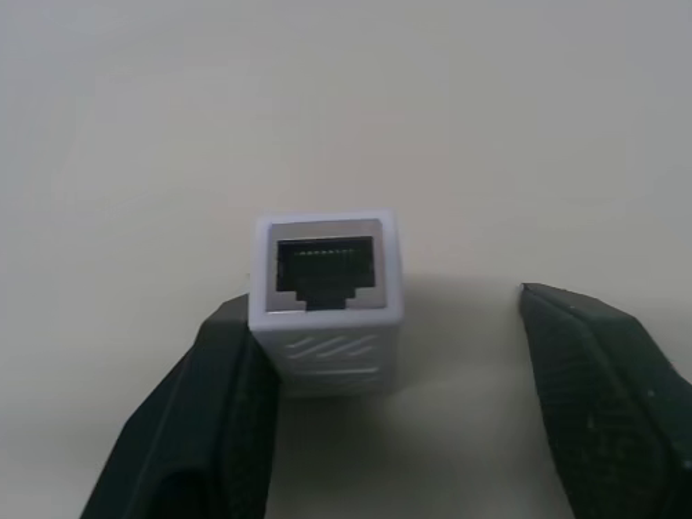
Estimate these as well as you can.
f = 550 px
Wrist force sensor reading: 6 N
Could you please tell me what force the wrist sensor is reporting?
The wrist force sensor is reporting 6 N.

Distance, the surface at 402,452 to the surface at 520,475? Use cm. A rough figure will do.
around 2 cm

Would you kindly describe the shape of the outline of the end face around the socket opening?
The end face around the socket is roughly square, with slightly rounded corners.

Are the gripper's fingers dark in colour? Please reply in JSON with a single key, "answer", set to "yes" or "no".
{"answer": "yes"}

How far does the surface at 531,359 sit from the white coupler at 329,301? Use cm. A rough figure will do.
around 4 cm

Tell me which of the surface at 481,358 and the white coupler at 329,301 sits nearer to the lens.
the white coupler at 329,301

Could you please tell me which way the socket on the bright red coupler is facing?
The coupler is actually white rather than red, and its socket faces up towards the camera.

